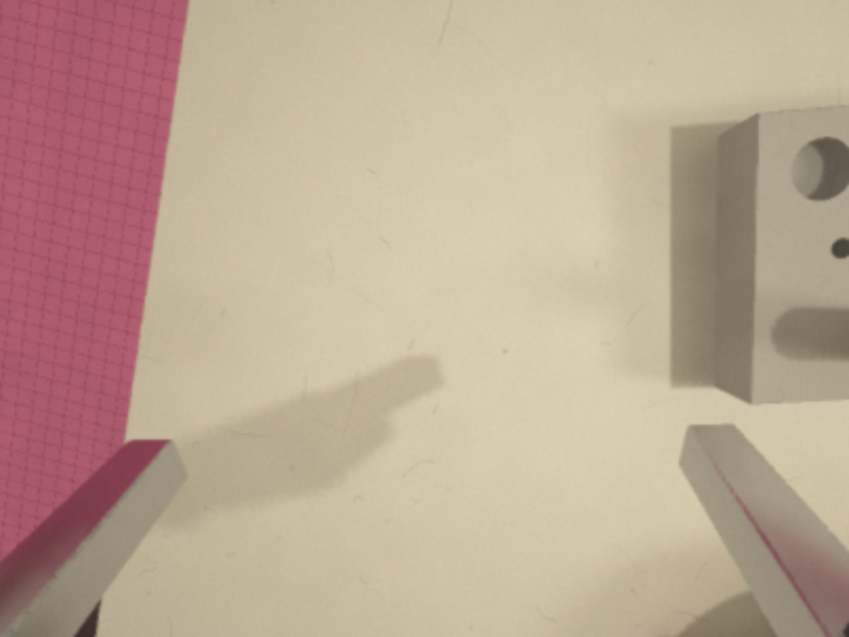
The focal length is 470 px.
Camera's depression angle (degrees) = 81
